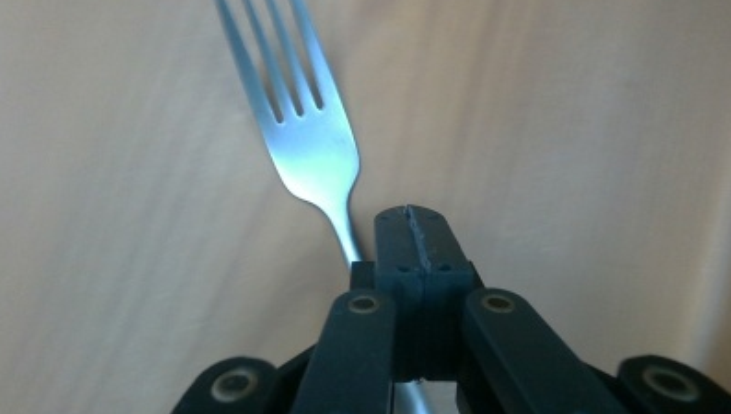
Operator: Judging by depth only, is the point at (452, 378) nearer to the viewer than the metal fork located at (312, 144)? Yes or no?
Robot: yes
